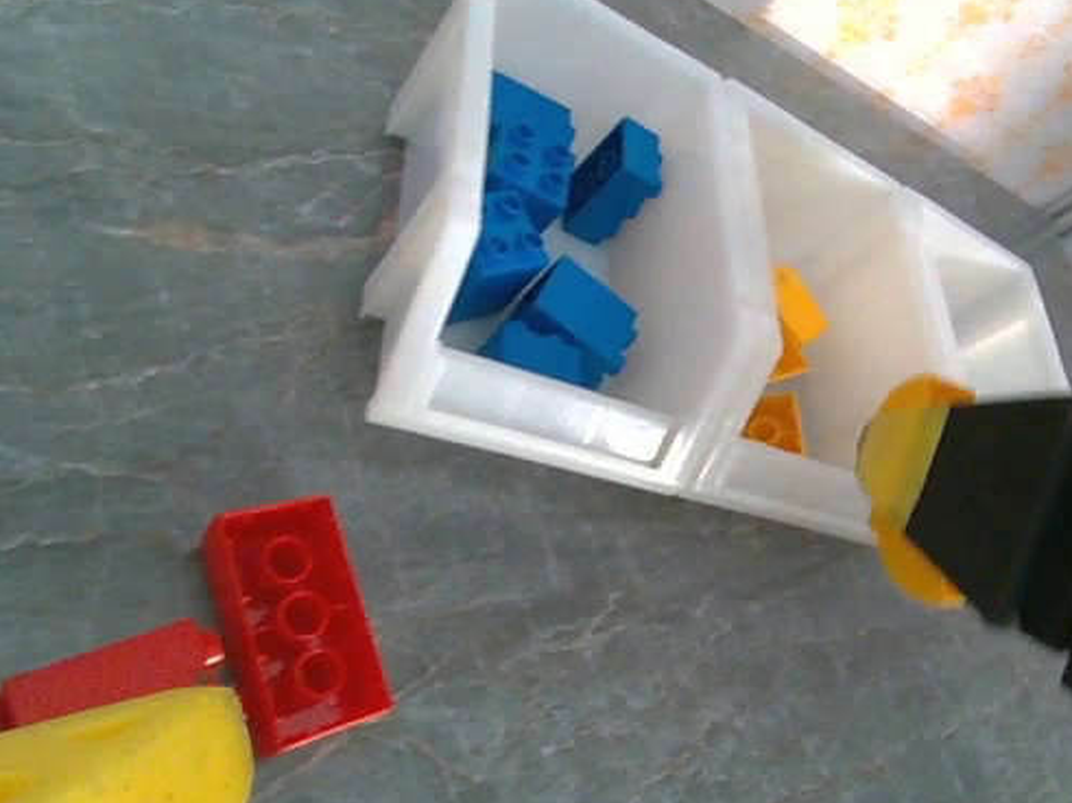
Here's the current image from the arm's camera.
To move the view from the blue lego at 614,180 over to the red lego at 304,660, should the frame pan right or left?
left
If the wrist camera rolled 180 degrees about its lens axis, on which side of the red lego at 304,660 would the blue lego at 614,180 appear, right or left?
left
